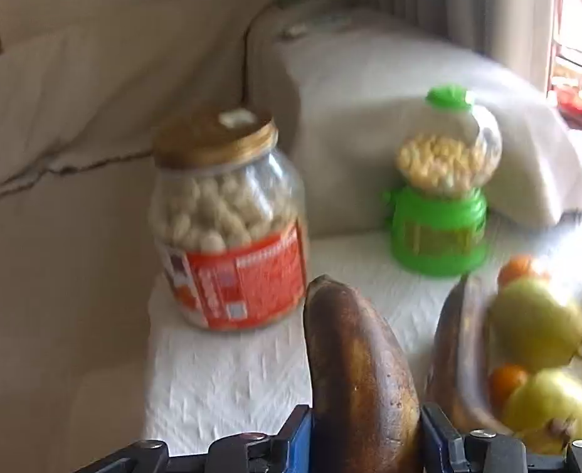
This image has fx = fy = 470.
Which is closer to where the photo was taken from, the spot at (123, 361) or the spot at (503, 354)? Going with the spot at (503, 354).
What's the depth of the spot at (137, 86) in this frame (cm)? Roughly 89.9 cm.
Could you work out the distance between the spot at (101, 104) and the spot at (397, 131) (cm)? About 74.5 cm, straight-line.
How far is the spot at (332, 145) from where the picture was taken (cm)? Its depth is about 38.9 cm.
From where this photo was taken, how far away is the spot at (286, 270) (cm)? The spot at (286, 270) sits about 34.2 cm away.
